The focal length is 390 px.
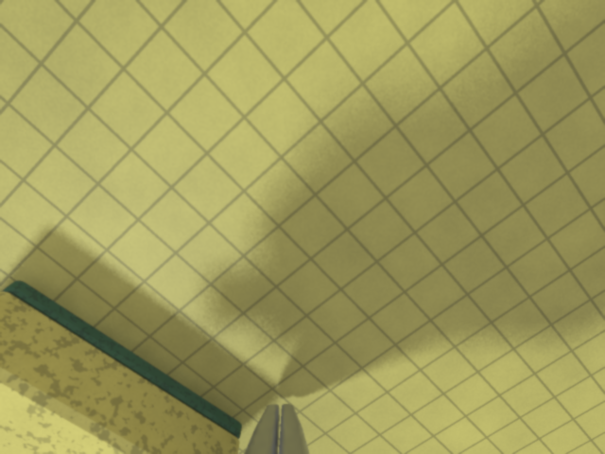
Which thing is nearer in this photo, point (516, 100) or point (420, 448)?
point (516, 100)

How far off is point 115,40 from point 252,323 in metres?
0.092

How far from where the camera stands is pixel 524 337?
13.7 cm

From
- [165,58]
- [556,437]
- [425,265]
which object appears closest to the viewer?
[165,58]

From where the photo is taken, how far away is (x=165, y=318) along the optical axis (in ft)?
0.430

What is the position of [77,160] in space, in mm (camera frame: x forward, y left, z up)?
(112, 64, 19)

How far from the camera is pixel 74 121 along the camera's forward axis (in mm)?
108

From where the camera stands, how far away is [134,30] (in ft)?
0.329

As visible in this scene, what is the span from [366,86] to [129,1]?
0.063 metres

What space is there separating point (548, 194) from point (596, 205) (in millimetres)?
16

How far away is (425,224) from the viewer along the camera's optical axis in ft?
0.397

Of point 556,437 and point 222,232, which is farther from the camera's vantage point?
point 556,437

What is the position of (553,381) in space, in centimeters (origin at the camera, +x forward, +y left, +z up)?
(14.5, -9.2, -5.7)

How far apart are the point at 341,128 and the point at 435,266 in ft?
0.176

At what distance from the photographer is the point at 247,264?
0.125 meters

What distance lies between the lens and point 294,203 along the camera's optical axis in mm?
118

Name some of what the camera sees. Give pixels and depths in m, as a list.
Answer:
- sponge (92, 391): 0.114 m

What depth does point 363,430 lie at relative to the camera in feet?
0.497
